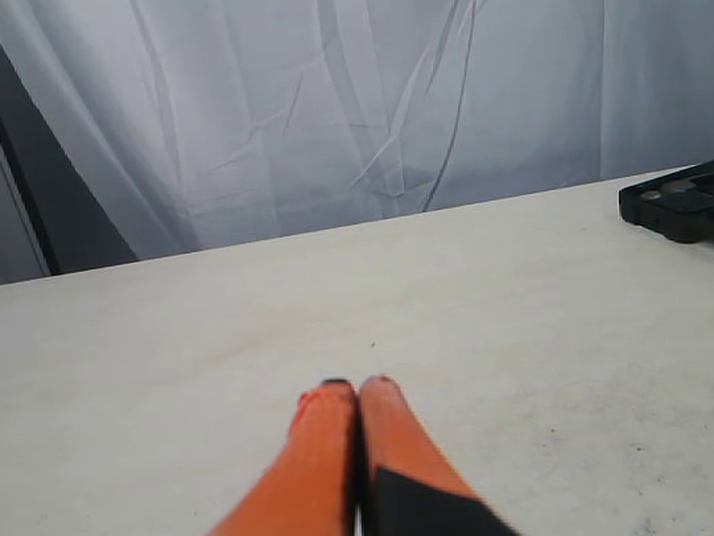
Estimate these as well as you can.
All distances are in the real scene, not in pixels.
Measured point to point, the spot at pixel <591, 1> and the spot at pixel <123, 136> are 0.55 m apart.
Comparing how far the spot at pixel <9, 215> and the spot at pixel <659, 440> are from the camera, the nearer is the spot at pixel <659, 440>.
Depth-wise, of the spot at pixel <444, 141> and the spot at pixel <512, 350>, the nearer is the spot at pixel <512, 350>.
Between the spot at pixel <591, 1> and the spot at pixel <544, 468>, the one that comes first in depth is the spot at pixel <544, 468>.
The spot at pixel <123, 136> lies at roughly 0.73 m from the camera.
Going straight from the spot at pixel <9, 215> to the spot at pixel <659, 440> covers 0.72 m.
